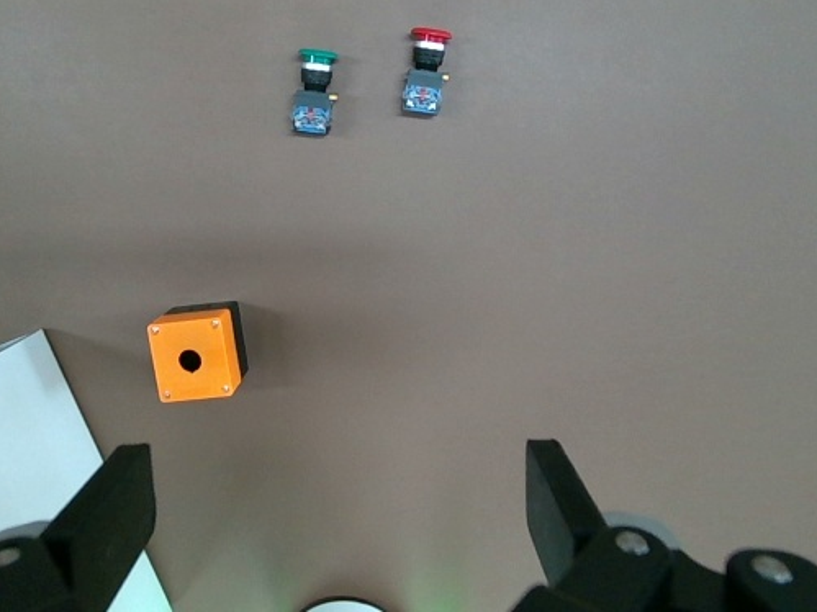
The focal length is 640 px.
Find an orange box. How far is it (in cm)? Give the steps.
Position in the image: (198, 349)
Endpoints: (191, 306), (205, 399)
Size in the image = √((205 − 191)² + (399 − 306)²) = 94 px
Real size ≈ 9.0 cm
Depth = focal length × real size ÷ size in the image = 640 × 9.0 ÷ 94 = 61.3 cm
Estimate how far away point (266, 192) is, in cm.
63.9
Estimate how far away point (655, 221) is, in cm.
62.6
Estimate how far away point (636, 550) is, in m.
0.102
